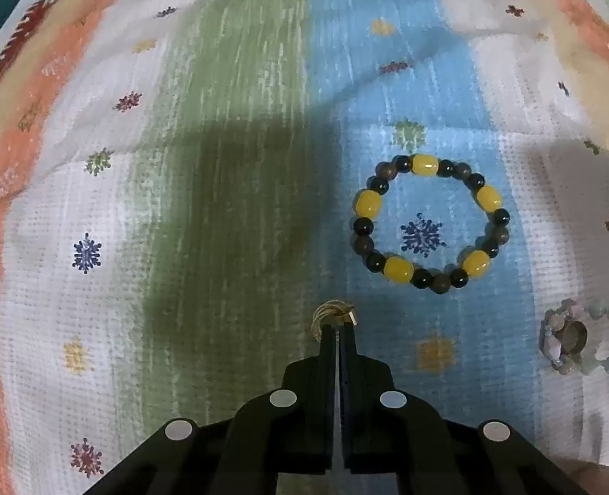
Input: Which is farther out, the spot at (303, 428) or the spot at (492, 165)?
Output: The spot at (492, 165).
Input: Which is farther out, the spot at (529, 76) or the spot at (518, 352)?
Output: The spot at (529, 76).
Input: Which is farther out, the spot at (312, 275) or the spot at (348, 402)?
Output: The spot at (312, 275).
Input: Find the distance between the spot at (67, 392) and the camera. I need it in m. Roughly is fine.
Output: 0.14 m from the camera.
Input: Distance between the spot at (492, 165) and the spot at (312, 275) please
I need it in m. Roughly is fine.
Output: Best guess: 0.12 m.
Input: Determine the distance from the spot at (529, 76) to the spot at (348, 402). I need it in m. Roughly is fine.
Output: Somewhere around 0.25 m.
Input: From the spot at (303, 428), how far is the spot at (67, 392)? I need it in m. Roughly is fine.
Output: 0.15 m
